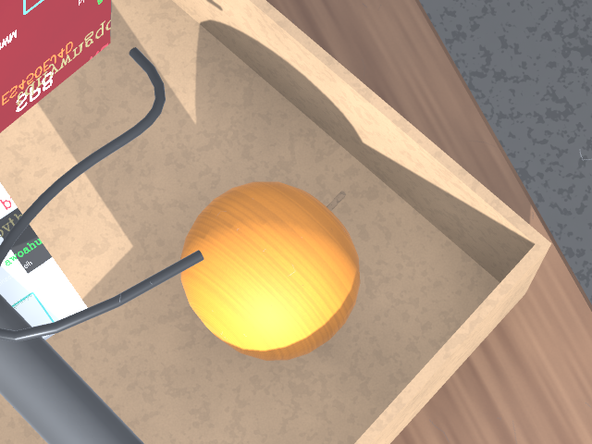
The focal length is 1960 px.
depth of pixel (62, 4)
Report lengths in centimetres. Leave out the unit.
Answer:
70.5
Which sits closer to the camera, pixel (390, 317) or pixel (537, 135), in this frame?
Answer:
pixel (390, 317)
350 centimetres — is pixel (441, 18) closer than that to the camera?
Answer:
Yes
Estimate the true distance between pixel (139, 267) and pixel (62, 4). Report lengths in centimetres. Leave out the unit.
Answer:
12.5
How much distance separates the camera from pixel (139, 267), in centimetres? Leave out the unit.
Answer:
78.2
